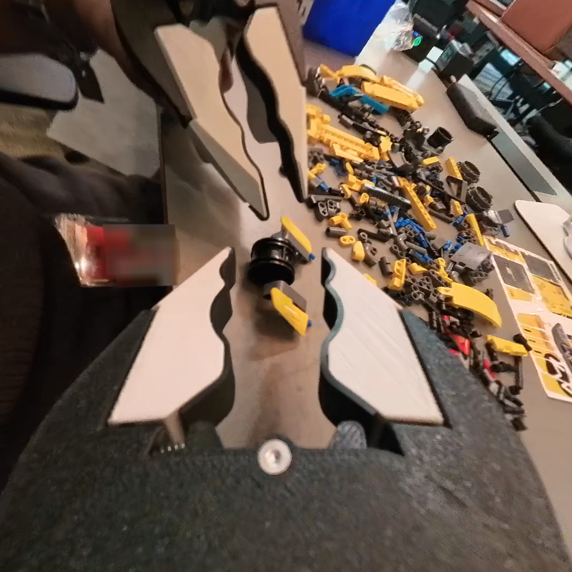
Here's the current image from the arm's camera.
Can you tell how far the point at (240, 441) is from the camera, in centimeters? A rough figure will do.
14
How far does the point at (331, 160) lie from the point of view of this shot, in centimeters? A rough figure will do.
29
Give me the direct distance from the point at (516, 111) to the point at (397, 15). In centimeters, please. A rough figure will do.
385
Is the separation between the point at (516, 111) and the camera under 240 cm?
Nope.
